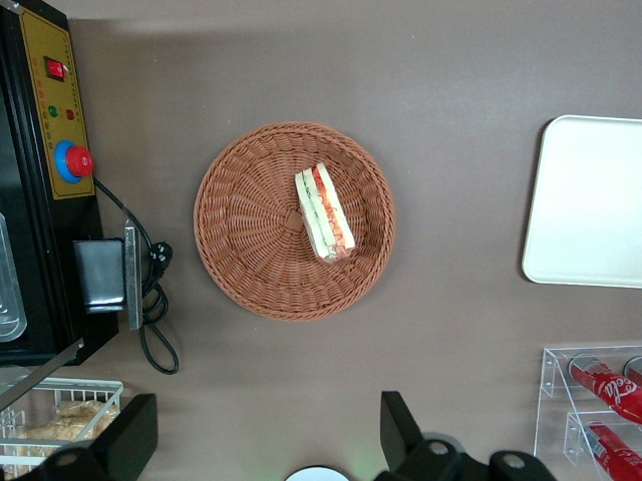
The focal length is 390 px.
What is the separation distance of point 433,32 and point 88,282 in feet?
2.023

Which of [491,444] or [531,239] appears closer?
[531,239]

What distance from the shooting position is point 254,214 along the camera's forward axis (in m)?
0.597

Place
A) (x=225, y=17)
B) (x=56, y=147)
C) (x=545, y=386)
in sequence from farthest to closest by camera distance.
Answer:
1. (x=545, y=386)
2. (x=225, y=17)
3. (x=56, y=147)

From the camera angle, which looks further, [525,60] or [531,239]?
[531,239]

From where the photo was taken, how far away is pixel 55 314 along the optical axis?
504mm

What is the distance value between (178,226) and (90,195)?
13.2 centimetres

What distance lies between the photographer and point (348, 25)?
1.845ft

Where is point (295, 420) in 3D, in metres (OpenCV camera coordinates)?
(-0.050, 0.310, 0.686)

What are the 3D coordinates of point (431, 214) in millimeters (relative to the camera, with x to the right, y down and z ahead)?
(172, -48, 618)

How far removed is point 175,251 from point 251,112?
0.816ft

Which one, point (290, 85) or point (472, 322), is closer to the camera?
point (290, 85)

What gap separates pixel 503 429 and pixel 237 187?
0.625 metres

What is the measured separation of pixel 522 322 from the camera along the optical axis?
0.655 metres

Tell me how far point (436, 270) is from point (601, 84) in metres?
0.370

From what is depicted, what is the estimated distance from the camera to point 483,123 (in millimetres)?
591

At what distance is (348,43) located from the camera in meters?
0.567

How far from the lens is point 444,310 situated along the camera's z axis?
649 millimetres

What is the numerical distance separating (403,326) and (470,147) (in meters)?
0.306

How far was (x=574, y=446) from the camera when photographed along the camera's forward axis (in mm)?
635

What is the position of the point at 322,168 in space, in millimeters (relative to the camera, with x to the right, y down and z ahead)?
(-2, -110, 557)

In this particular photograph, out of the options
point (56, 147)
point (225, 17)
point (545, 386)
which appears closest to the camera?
point (56, 147)

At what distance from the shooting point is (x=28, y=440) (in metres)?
0.504
